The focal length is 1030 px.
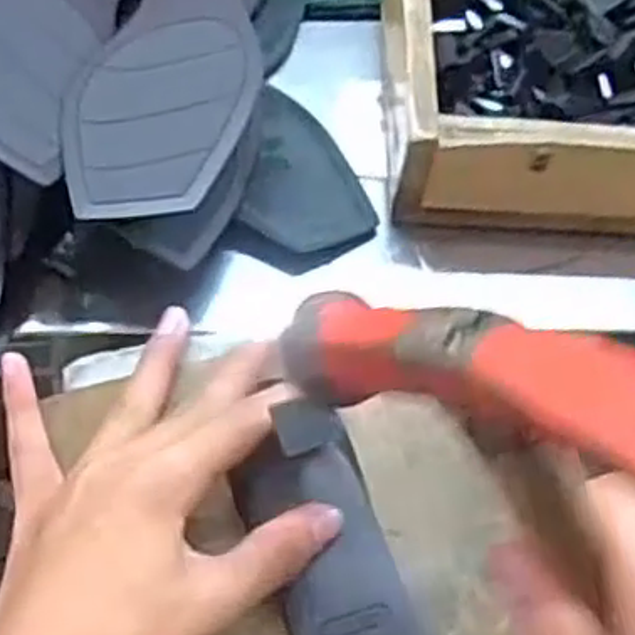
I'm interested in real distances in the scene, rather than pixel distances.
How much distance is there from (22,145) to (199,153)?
0.238ft

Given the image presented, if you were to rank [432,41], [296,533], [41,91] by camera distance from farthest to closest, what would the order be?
[432,41] > [41,91] > [296,533]

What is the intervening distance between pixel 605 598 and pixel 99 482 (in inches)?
6.67

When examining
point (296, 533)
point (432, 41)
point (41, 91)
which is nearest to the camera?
point (296, 533)

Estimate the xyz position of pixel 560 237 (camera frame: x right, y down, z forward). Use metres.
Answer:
(0.114, -0.037, 0.505)

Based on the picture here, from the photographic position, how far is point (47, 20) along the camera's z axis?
0.477 metres

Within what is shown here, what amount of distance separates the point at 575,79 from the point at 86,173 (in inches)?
9.22

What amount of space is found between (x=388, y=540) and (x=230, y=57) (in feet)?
0.727

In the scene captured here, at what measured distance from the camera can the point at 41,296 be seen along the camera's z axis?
1.524ft

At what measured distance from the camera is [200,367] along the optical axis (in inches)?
16.38

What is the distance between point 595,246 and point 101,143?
239mm

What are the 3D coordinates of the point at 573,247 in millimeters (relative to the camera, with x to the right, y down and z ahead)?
(121, -33, 508)

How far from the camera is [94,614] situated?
1.028 ft

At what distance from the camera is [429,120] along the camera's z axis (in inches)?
18.26

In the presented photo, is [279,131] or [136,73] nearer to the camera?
[136,73]

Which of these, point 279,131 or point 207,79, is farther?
point 279,131

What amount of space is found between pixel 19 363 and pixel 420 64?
0.746ft

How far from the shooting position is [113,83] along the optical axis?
0.456 m

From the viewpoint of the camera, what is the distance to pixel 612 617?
0.853ft

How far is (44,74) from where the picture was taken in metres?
0.450

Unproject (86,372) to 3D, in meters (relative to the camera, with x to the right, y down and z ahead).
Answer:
(-0.095, 0.022, 0.414)

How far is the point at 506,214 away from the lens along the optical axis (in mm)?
491

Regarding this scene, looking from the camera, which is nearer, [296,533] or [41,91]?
[296,533]
